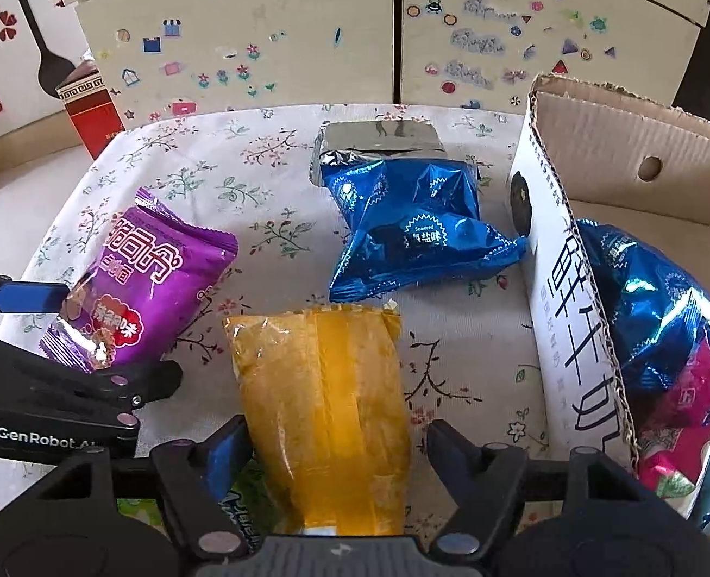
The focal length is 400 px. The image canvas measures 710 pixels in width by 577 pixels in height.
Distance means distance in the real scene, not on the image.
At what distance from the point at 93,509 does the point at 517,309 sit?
0.630 ft

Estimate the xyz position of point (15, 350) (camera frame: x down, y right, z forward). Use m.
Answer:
(0.019, -0.124, 0.108)

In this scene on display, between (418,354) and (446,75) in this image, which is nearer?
(418,354)

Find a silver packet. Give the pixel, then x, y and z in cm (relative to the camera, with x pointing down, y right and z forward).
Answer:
(379,139), at (-9.2, 1.6, 23.8)

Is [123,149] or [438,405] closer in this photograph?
[438,405]

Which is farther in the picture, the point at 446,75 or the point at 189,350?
the point at 446,75

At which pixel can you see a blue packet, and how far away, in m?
(418,232), 0.173 m

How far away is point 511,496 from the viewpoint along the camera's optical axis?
2.62 inches

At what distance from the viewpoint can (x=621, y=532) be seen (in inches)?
1.89

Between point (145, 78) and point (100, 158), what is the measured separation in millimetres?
87

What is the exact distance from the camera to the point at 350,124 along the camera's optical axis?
25.3cm

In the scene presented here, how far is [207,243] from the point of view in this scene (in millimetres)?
182

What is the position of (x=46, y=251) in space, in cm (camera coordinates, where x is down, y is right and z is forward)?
(-3.5, -23.0, 23.8)

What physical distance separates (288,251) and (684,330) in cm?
19.7

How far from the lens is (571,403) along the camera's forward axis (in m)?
0.13

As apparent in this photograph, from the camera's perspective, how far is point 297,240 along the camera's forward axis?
225 millimetres

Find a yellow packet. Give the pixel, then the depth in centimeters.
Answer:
[320, 395], 11.6 centimeters

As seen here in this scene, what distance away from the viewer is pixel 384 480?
0.11 meters

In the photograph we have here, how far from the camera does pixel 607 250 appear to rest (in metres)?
0.14

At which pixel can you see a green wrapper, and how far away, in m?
(244,498), 0.136 m

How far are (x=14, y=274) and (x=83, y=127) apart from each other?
368 mm
